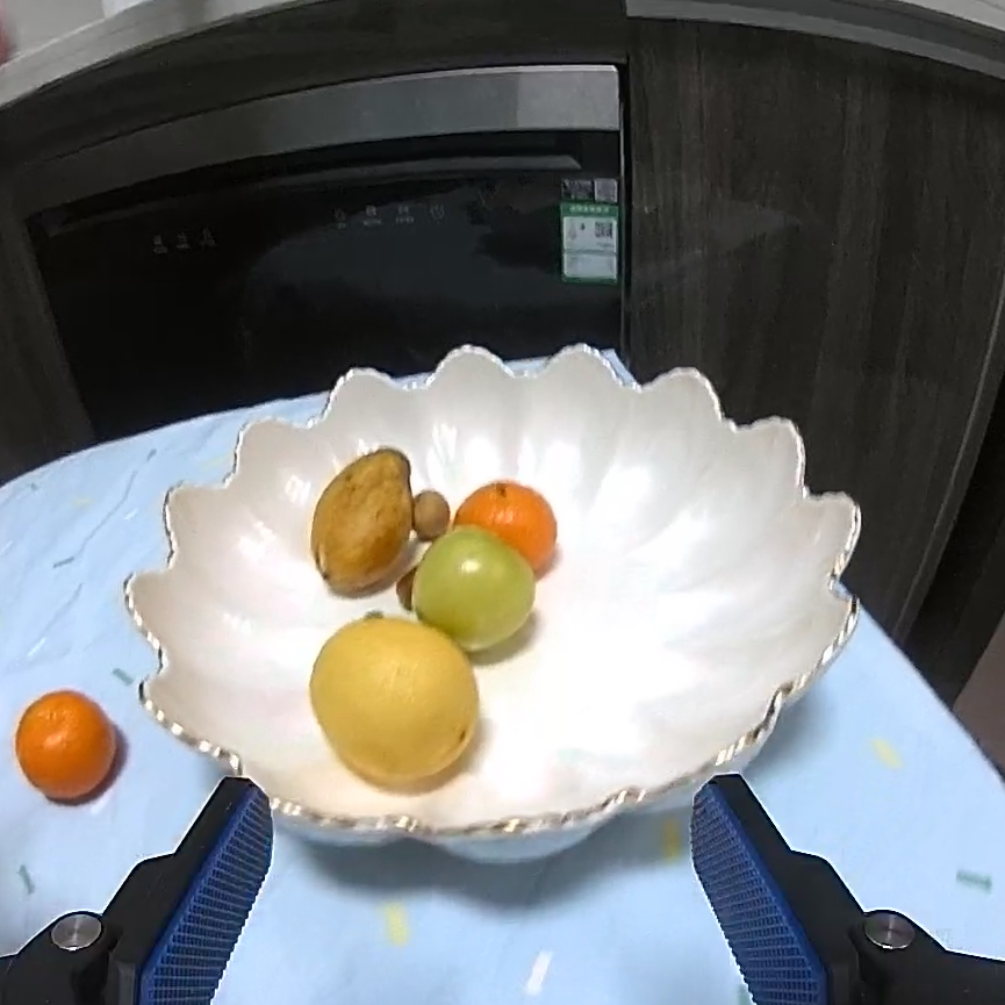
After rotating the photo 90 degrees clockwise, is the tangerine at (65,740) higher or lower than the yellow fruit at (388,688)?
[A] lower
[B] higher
[B]
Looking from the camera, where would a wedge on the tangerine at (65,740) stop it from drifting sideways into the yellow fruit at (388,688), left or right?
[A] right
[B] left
[A]
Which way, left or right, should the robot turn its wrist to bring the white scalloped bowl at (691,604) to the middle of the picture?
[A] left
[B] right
[B]
